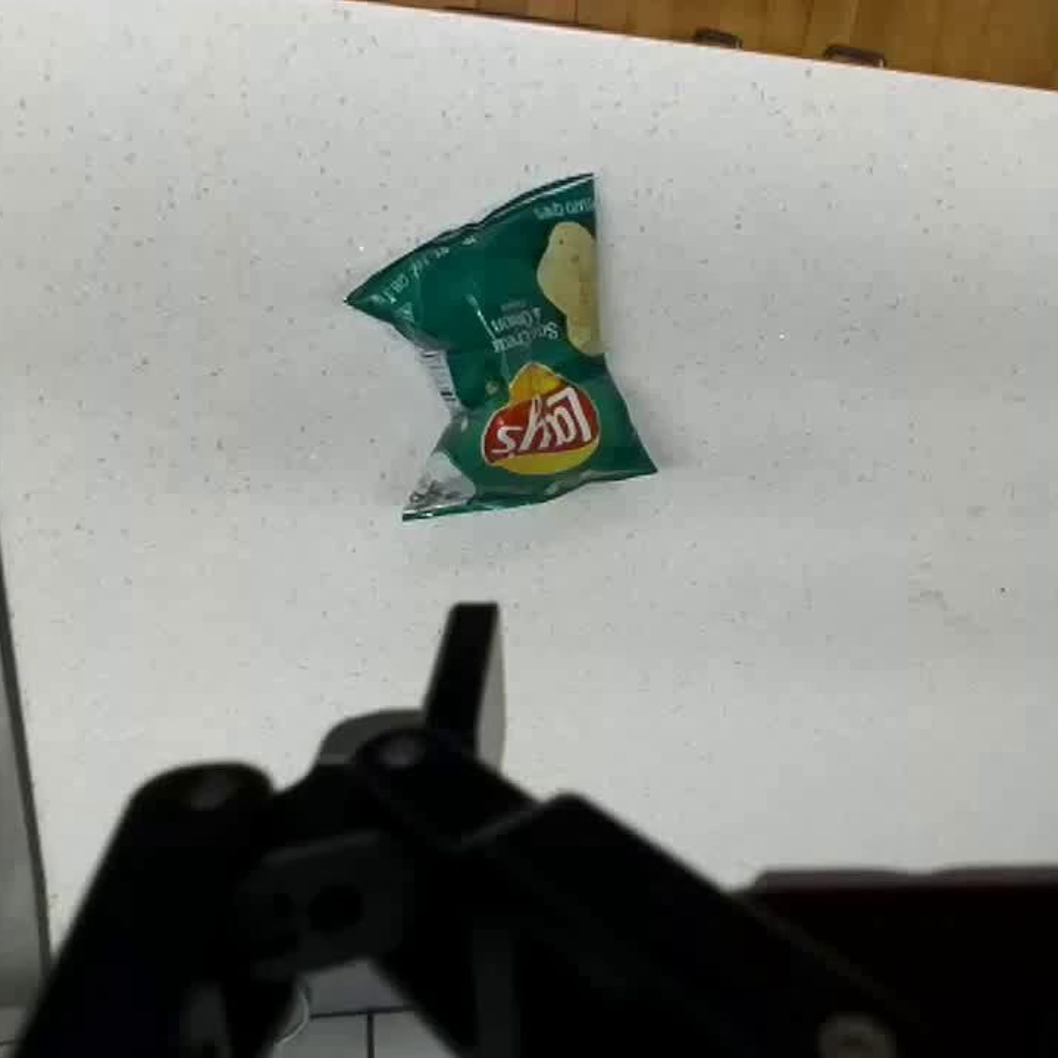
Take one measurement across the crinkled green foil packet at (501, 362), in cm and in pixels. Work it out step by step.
Physical size: about 13.2 cm
Opposite edges: (465, 224), (538, 502)
Size in pixels = sqrt((538 - 465)^2 + (502 - 224)^2) = 287 px
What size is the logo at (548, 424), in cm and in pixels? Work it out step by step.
Physical size: about 4.8 cm
Opposite edges: (520, 473), (571, 385)
Size in pixels = sqrt((571 - 520)^2 + (473 - 385)^2) = 102 px
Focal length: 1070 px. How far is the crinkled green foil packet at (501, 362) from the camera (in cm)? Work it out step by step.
Depth = focal length * physical size / size in pixels = 1070 * 13.2 / 287 = 49.2 cm
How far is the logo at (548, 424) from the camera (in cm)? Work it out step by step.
Depth = focal length * physical size / size in pixels = 1070 * 4.8 / 102 = 50.4 cm
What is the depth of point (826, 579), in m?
0.641
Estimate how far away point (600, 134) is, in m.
0.498
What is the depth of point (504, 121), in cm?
48.7
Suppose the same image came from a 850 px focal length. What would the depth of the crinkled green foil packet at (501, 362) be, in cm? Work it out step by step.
Depth = focal length * physical size / size in pixels = 850 * 13.2 / 287 = 39.1 cm
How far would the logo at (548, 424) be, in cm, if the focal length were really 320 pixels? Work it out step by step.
Depth = focal length * physical size / size in pixels = 320 * 4.8 / 102 = 15.1 cm
